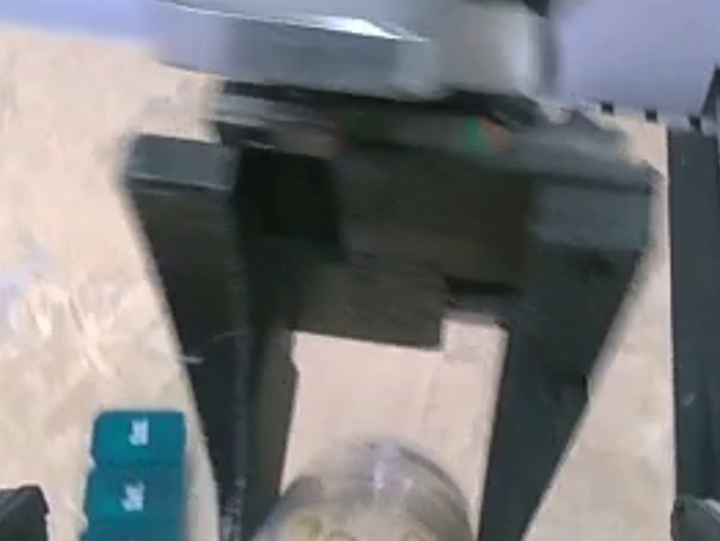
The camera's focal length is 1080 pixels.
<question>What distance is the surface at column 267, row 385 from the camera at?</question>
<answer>24.3 cm</answer>
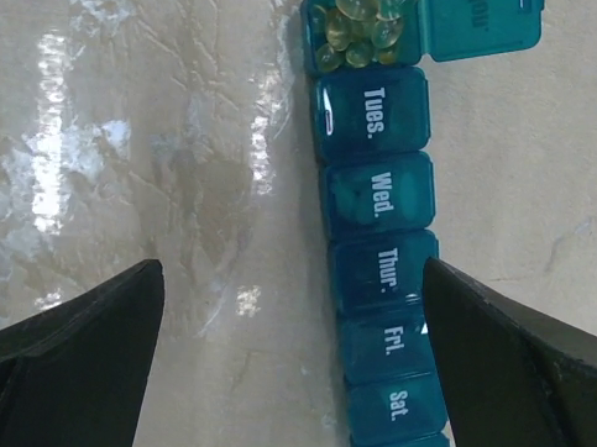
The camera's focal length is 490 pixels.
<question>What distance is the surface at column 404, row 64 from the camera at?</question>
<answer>16.3 cm</answer>
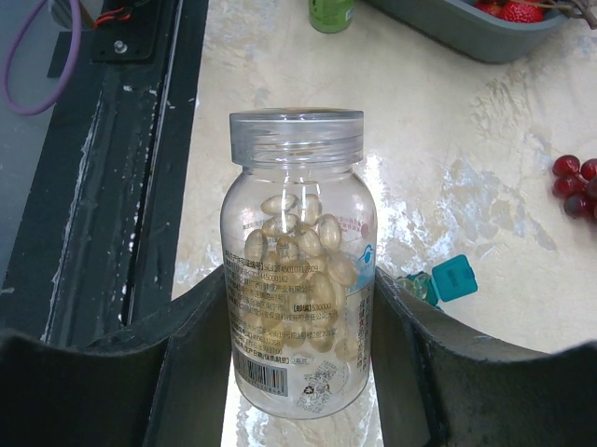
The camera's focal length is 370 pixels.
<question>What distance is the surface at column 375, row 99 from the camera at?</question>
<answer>37.8 cm</answer>
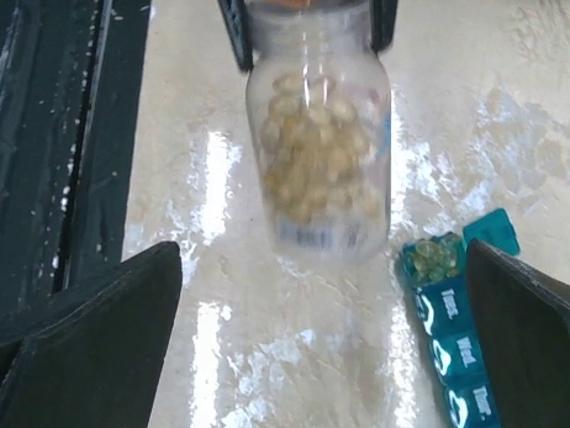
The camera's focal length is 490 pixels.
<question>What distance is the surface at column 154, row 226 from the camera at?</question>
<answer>33.6 cm</answer>
